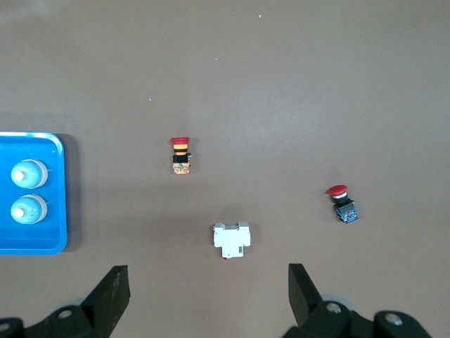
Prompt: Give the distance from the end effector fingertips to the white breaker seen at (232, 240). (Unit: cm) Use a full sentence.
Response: Measured from the fingertips, the white breaker seen at (232, 240) is 42.6 centimetres away.

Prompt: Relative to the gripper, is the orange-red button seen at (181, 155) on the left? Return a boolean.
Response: true

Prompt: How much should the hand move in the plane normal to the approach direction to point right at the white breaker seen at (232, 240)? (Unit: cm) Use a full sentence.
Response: The alignment correction needed for the white breaker seen at (232, 240) in gripper coordinates is 2.7 centimetres to the right and 13.7 centimetres down.

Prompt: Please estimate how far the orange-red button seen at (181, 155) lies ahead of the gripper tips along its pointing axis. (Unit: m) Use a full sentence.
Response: For the fingertips to be even with the orange-red button seen at (181, 155), the arm must advance 0.416 metres.

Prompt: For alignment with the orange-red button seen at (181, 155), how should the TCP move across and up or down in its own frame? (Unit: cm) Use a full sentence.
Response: The sideways and vertical offset from the gripper's axis to the orange-red button seen at (181, 155) is 8.0 centimetres to the left and 4.3 centimetres up.

